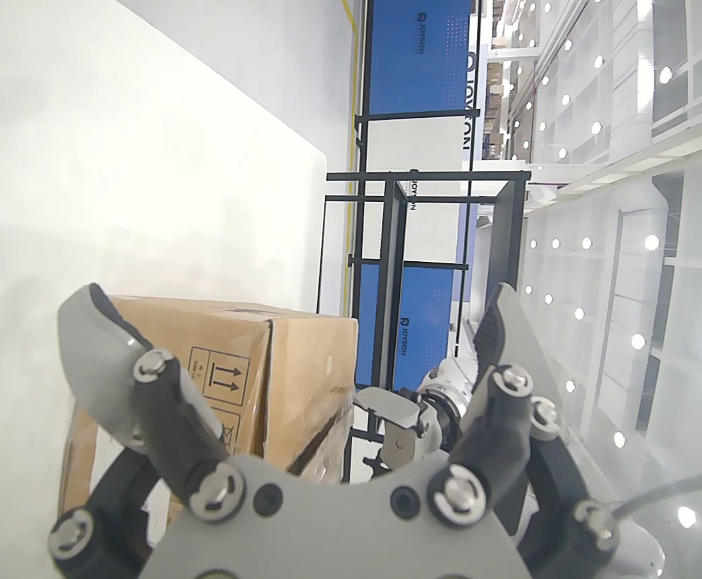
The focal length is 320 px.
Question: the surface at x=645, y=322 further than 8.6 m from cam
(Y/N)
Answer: N

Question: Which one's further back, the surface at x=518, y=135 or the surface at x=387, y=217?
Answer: the surface at x=518, y=135

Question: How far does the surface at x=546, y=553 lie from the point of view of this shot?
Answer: 0.065 m

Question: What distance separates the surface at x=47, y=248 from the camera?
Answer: 0.210 m

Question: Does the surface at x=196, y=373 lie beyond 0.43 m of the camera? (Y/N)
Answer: N

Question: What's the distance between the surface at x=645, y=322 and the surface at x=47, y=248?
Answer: 5.117 m

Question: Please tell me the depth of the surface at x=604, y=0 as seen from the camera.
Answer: 3.463 m

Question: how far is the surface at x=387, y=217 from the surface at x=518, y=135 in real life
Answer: 5.233 m

